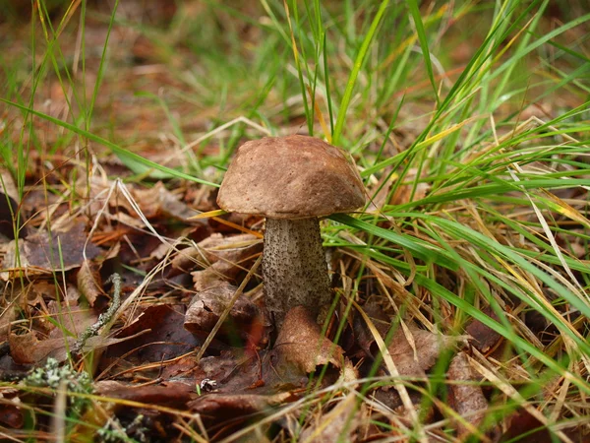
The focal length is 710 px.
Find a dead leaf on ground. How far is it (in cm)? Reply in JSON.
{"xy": [236, 405], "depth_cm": 32.0}
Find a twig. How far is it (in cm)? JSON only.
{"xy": [102, 316], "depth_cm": 37.5}
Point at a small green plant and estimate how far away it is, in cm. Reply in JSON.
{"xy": [62, 382], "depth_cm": 30.1}
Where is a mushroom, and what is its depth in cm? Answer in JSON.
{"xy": [292, 212], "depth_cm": 33.0}
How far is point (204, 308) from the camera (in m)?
0.378
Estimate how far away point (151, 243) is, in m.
0.470
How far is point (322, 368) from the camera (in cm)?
35.0
